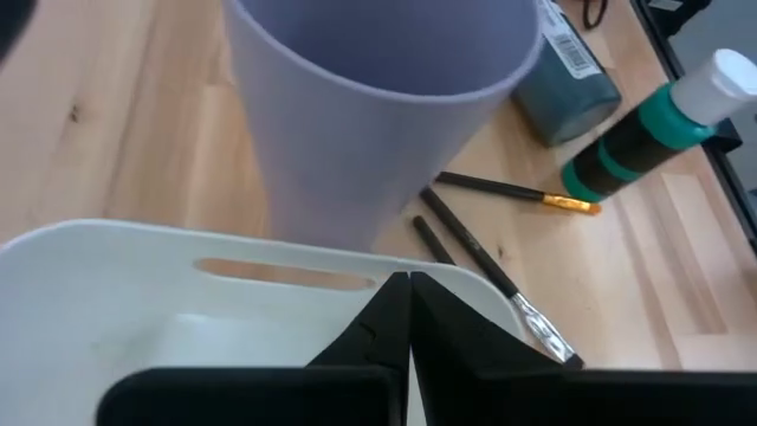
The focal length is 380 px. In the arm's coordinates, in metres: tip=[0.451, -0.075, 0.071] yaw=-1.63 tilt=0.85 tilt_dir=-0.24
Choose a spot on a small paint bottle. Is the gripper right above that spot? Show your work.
Small paint bottle: pixel (671, 123)
Going straight down, the gripper lands at: (369, 336)
Error right in the image ≈ 0.135 m
Error up in the image ≈ 0.092 m
Image right, in the arm's axes = (cos(yaw), sin(yaw)) = (cos(-1.63), sin(-1.63)) = (-0.059, -0.998)
Image up, in the arm's axes = (-sin(yaw), cos(yaw)) = (0.998, -0.059)
Move = error right × image right + error up × image up = 0.135 × (-0.059, -0.998) + 0.092 × (0.998, -0.059) = (0.084, -0.140) m
Goal = tip + move = (0.451, -0.075) + (0.084, -0.140) = (0.535, -0.215) m
Distance to move = √(0.084² + (-0.140)²) = 0.163 m
Lined up (within 0.02 m)? 0.163 ≥ 0.02, so no
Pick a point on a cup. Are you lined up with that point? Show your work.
Cup: pixel (442, 64)
Going straight down, the gripper lands at: (369, 336)
Error right in the image ≈ 0.006 m
Error up in the image ≈ 0.067 m
Image right, in the arm's axes = (cos(yaw), sin(yaw)) = (cos(-1.63), sin(-1.63)) = (-0.059, -0.998)
Image up, in the arm's axes = (-sin(yaw), cos(yaw)) = (0.998, -0.059)
Move = error right × image right + error up × image up = 0.006 × (-0.059, -0.998) + 0.067 × (0.998, -0.059) = (0.067, -0.010) m
Goal = tip + move = (0.451, -0.075) + (0.067, -0.010) = (0.518, -0.085) m
Distance to move = √(0.067² + (-0.010)²) = 0.068 m
Lined up (within 0.02 m)? 0.068 ≥ 0.02, so no
